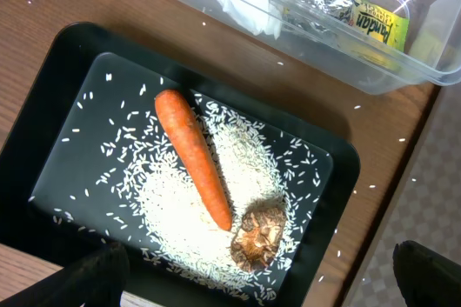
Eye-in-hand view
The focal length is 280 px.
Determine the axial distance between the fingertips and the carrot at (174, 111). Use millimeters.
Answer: 160 millimeters
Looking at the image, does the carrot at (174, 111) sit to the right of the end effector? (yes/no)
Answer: No
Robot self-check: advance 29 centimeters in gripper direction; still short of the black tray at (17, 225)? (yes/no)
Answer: No
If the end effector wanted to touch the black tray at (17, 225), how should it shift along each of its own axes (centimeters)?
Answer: Left 21.0 centimeters, down 8.7 centimeters, forward 11.9 centimeters
